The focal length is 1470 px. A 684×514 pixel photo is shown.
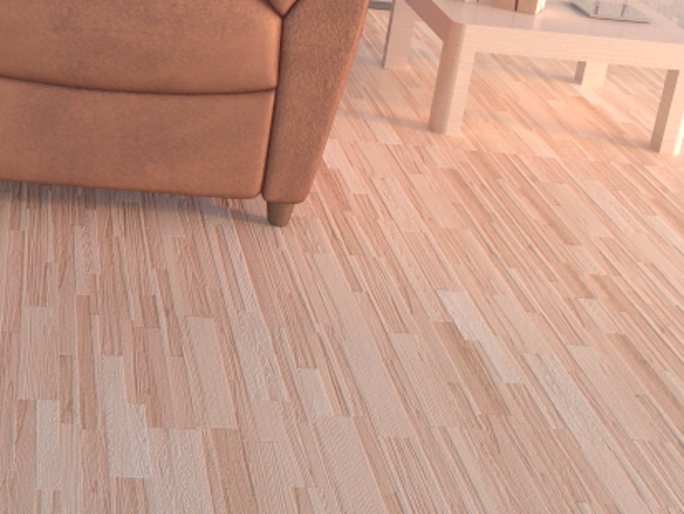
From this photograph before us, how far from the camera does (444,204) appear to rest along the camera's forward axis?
2.71m

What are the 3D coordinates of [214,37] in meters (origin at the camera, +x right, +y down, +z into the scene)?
(-0.20, -0.34, 2.28)

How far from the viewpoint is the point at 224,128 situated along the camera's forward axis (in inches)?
93.2

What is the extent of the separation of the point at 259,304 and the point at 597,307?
1.82ft

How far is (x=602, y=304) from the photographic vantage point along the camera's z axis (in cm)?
239

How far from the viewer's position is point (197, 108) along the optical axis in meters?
2.35

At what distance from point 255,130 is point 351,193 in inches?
14.3

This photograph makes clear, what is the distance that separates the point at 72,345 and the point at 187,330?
18cm

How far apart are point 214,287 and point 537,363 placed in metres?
0.48

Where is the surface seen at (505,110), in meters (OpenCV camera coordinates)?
(0.36, -0.33, 3.36)

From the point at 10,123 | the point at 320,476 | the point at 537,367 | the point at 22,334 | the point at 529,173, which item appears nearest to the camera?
the point at 320,476

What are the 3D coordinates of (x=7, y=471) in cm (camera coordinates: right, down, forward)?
(-38, 24, 165)

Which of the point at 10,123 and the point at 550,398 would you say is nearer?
the point at 550,398

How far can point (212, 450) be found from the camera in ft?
5.80

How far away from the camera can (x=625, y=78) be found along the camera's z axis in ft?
12.4

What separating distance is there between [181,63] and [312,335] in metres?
0.50

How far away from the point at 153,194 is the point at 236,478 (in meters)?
0.91

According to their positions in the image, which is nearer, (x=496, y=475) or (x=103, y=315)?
(x=496, y=475)

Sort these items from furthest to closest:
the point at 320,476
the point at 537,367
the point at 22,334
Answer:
the point at 537,367 → the point at 22,334 → the point at 320,476

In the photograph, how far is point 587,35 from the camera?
10.1 feet

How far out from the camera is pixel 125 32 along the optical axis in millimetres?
2248

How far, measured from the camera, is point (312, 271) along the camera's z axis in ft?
7.64

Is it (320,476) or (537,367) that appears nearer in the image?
(320,476)
